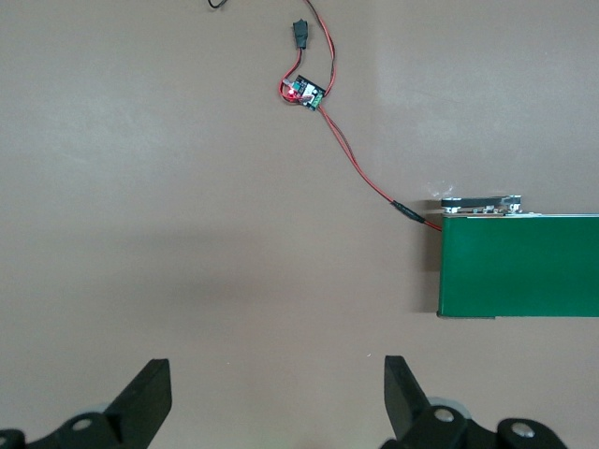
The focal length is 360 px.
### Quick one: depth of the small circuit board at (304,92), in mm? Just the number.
550

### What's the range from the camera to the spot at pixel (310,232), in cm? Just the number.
60

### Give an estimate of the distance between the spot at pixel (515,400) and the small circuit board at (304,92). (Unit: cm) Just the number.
63

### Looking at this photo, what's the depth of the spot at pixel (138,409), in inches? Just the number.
5

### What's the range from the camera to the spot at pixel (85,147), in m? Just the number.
0.60

